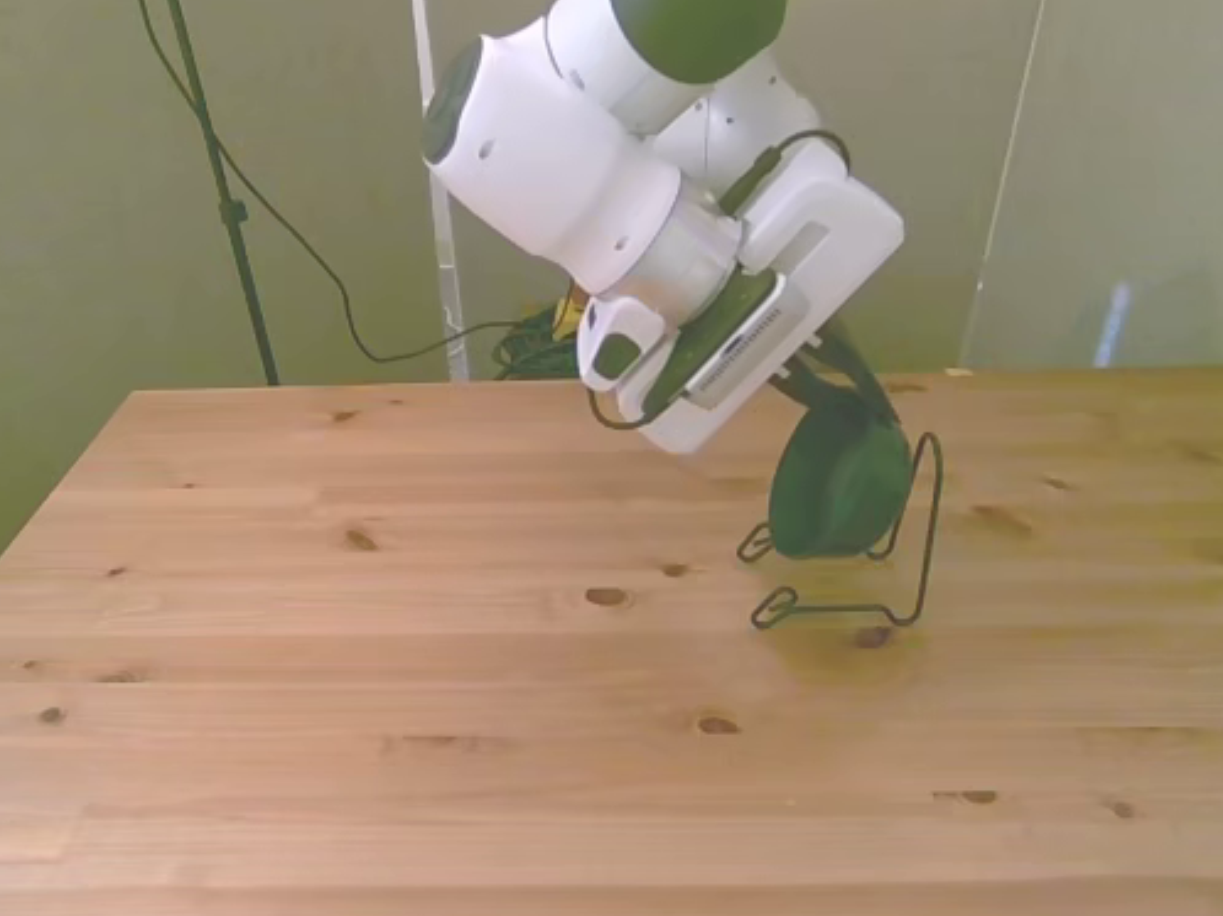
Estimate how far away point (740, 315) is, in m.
0.573
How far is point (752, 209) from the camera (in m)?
0.547
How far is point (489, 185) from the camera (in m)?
0.499
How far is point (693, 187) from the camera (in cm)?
53.3
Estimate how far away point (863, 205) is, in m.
0.532
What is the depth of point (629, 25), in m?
0.493
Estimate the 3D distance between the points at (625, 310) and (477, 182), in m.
0.108
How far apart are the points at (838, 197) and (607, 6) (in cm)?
15.9
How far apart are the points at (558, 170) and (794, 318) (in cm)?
17.1
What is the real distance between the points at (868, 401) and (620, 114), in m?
0.237
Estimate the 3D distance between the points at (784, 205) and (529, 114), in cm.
15.0
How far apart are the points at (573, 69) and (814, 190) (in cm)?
14.7
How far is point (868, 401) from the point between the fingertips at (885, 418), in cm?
2.9
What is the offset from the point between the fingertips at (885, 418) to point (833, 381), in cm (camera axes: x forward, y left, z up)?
-1.3, 3.7, 2.3
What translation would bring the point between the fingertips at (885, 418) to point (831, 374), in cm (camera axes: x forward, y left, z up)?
-3.3, 4.4, 2.6
